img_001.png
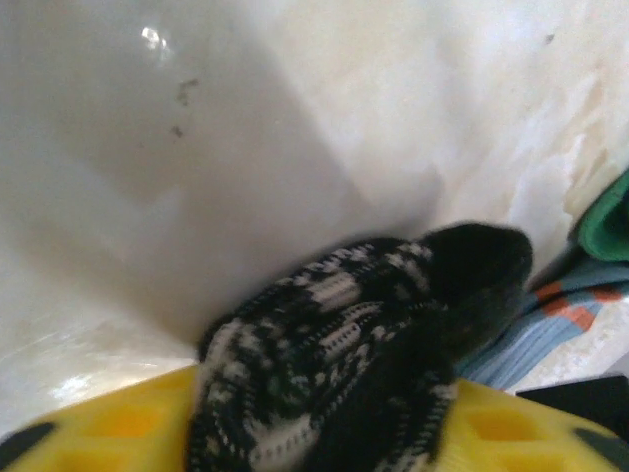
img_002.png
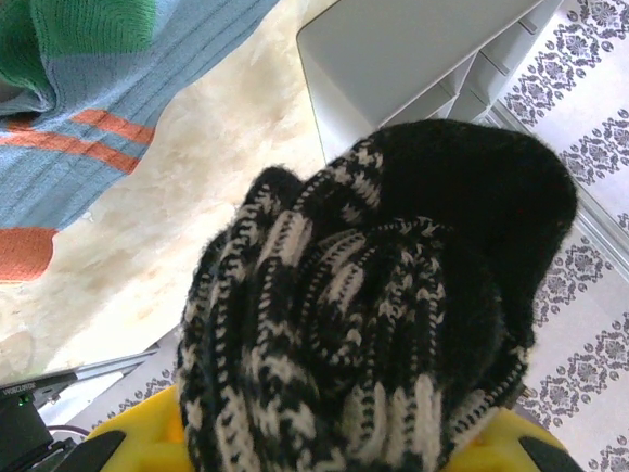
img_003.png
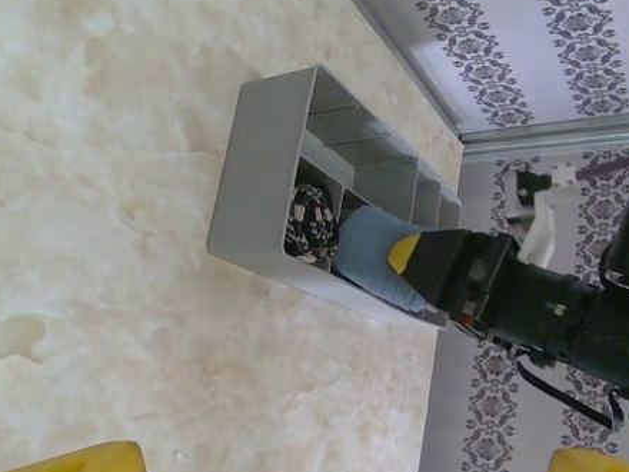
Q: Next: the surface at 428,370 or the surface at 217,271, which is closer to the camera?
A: The surface at 217,271.
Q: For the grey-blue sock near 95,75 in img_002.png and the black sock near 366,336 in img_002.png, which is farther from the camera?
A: The grey-blue sock.
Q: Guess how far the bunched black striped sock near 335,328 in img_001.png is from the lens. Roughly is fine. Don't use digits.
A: Seven centimetres.
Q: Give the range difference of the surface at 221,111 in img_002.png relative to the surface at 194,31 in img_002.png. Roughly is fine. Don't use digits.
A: Nine centimetres.
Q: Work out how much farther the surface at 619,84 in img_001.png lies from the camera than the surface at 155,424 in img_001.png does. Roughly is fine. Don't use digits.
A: Five centimetres.
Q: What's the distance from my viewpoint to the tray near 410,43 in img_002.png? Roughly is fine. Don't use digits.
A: Twenty-four centimetres.
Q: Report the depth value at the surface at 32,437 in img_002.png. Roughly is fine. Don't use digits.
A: Forty-three centimetres.
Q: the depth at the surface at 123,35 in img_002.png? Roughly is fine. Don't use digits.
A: Sixteen centimetres.
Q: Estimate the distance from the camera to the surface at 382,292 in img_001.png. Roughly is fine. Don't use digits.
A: Eight centimetres.
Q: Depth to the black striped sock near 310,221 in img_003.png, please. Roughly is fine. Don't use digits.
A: Forty-two centimetres.
